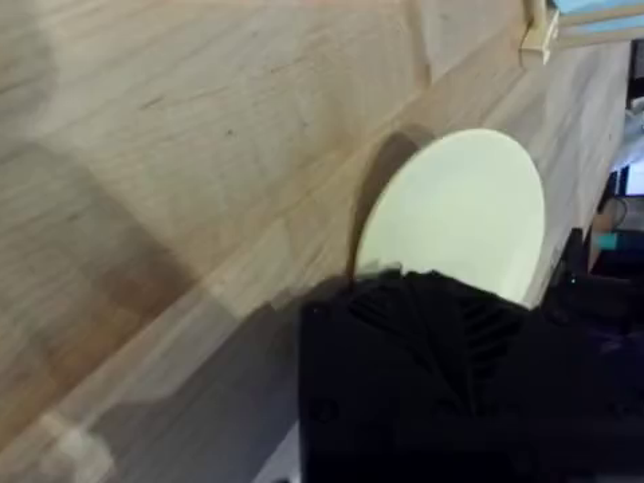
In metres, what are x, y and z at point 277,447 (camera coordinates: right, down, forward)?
(-0.016, 0.073, 0.171)

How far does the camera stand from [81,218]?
102 millimetres

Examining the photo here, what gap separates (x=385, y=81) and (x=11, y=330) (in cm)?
16.2

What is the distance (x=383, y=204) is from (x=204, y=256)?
0.088 m

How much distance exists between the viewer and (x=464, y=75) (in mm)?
270

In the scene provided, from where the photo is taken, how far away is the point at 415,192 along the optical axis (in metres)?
0.198

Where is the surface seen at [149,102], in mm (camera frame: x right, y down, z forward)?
(-41, -33, 113)

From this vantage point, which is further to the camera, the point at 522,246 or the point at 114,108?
the point at 522,246

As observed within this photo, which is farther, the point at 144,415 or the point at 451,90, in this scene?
the point at 451,90

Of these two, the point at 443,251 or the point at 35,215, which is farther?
the point at 443,251

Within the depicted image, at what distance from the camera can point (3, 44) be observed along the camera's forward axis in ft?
0.283

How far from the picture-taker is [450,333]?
0.153 metres

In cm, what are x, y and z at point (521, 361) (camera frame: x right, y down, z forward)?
(5.7, 3.4, 14.4)

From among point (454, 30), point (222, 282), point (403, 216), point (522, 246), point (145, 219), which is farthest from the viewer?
point (454, 30)

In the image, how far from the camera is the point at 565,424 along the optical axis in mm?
111

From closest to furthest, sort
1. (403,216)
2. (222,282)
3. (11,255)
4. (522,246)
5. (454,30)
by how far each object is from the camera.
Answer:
(11,255) → (222,282) → (403,216) → (522,246) → (454,30)

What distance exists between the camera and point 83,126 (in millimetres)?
100

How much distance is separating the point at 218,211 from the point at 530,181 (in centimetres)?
14.8

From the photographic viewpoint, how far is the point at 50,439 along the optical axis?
0.334 feet

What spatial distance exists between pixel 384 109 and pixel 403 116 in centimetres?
1.8

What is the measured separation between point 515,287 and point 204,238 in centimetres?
16.0

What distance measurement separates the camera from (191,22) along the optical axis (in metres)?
0.119

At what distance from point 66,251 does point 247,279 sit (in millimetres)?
58
